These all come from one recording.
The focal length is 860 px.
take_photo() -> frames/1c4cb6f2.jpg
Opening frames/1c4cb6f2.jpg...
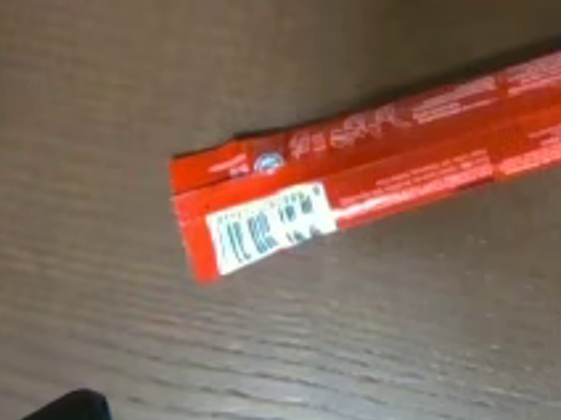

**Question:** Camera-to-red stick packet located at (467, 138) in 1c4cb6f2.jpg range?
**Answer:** 8.8 inches

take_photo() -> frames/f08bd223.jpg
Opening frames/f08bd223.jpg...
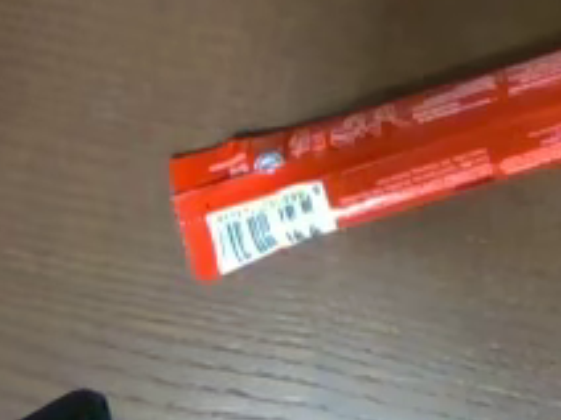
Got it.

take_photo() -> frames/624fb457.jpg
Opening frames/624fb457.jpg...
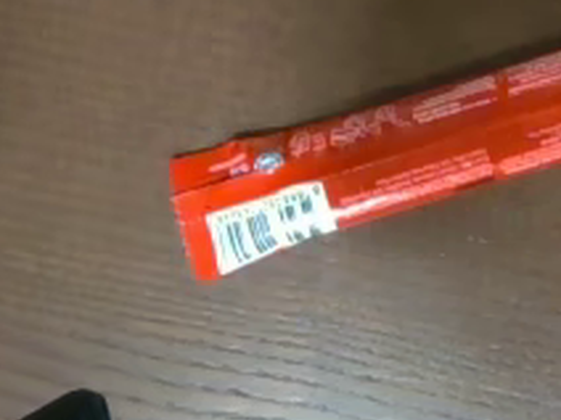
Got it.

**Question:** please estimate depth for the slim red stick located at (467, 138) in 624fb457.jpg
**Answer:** 8.8 inches

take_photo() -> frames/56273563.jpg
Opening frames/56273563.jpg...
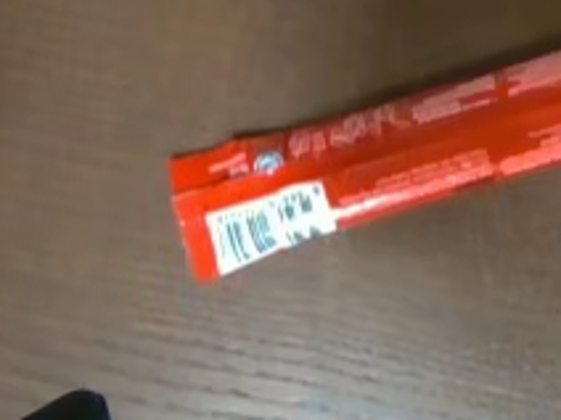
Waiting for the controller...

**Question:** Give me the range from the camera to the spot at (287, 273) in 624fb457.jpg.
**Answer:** 9.4 inches

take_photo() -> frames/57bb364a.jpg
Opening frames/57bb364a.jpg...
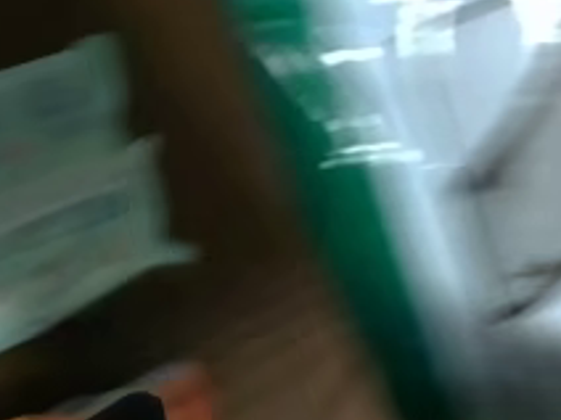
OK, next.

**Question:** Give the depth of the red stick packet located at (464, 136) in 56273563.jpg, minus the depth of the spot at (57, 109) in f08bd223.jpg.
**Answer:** -1.3 inches

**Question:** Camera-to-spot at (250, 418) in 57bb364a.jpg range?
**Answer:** 12.9 inches

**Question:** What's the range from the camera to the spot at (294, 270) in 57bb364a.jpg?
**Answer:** 13.9 inches

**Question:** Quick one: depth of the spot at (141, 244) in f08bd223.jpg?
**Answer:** 9.7 inches

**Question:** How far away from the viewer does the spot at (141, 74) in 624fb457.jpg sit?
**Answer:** 9.8 inches

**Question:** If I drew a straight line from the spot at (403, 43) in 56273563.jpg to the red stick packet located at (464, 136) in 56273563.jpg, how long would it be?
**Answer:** 1.3 inches

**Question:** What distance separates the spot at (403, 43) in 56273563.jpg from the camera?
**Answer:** 9.2 inches

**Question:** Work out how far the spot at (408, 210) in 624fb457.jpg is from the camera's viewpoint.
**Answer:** 9.2 inches

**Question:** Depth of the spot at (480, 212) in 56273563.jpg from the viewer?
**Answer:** 9.0 inches

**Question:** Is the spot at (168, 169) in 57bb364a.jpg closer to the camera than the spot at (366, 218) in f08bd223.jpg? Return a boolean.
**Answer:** false

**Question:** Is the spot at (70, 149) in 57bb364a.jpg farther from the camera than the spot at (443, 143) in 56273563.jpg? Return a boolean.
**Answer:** true

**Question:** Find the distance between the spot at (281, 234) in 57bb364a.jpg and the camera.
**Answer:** 13.9 inches

